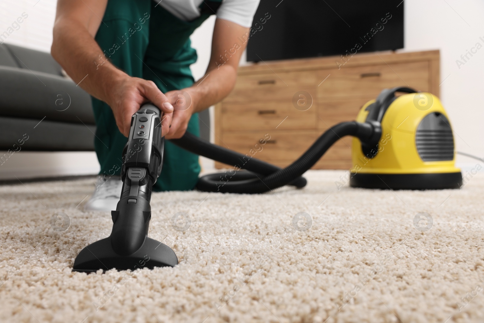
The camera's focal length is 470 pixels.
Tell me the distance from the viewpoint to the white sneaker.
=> About 128 centimeters.
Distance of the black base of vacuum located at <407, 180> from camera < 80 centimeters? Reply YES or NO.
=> NO.
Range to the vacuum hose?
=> About 161 centimeters.
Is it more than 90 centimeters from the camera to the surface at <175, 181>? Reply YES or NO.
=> YES.
